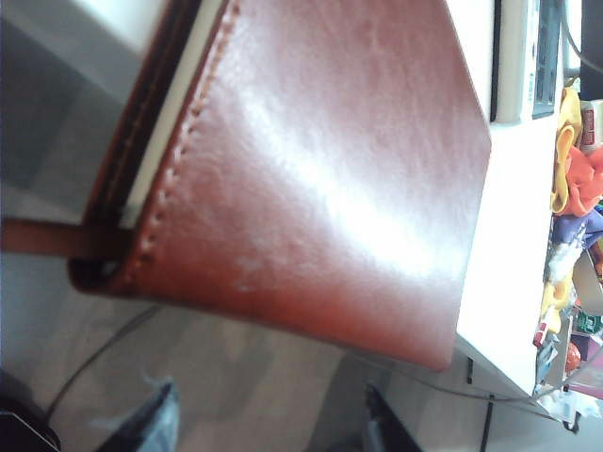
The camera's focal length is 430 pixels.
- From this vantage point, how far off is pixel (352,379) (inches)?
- Around 72.0 in.
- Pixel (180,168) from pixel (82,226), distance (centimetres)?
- Roughly 1.9 cm.
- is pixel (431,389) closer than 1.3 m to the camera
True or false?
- false
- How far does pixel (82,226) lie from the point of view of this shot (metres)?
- Roughly 0.074 m from the viewpoint.
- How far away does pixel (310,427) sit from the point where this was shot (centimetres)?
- Depth: 158.8 cm.
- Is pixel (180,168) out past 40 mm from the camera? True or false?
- true
